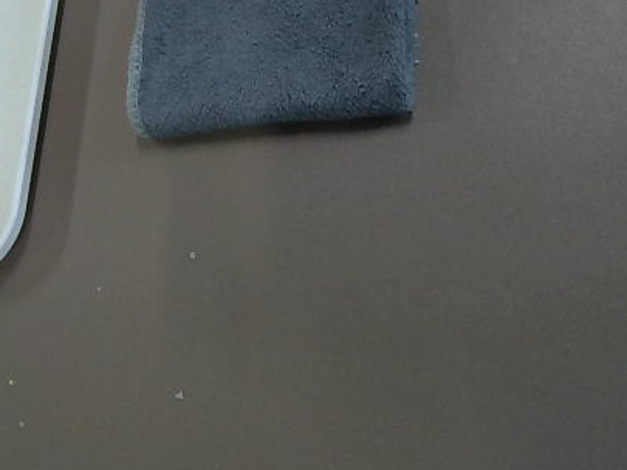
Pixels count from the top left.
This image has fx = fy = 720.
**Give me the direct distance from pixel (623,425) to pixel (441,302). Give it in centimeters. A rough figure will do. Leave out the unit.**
7

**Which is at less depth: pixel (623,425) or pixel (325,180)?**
pixel (623,425)

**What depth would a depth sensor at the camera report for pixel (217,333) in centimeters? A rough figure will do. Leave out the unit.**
29

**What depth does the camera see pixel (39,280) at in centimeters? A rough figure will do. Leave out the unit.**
32

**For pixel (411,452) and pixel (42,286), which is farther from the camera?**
pixel (42,286)

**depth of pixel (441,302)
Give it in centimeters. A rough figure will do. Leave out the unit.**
26

